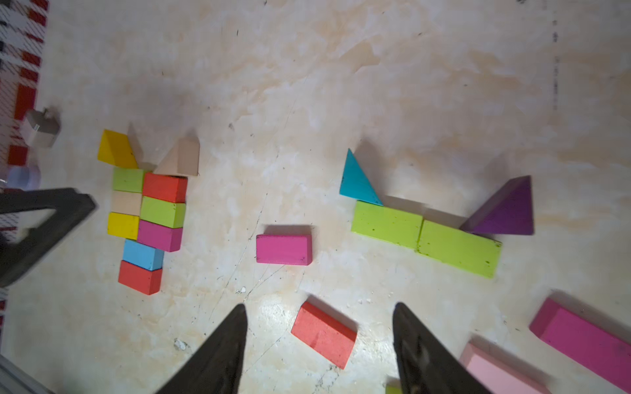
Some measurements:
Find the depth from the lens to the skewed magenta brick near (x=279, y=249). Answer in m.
Around 0.235 m.

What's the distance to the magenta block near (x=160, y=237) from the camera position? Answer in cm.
Around 28.5 cm.

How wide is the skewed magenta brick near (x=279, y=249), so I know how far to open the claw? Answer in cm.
Around 2.8 cm.

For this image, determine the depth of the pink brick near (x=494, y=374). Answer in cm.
Around 17.6 cm.

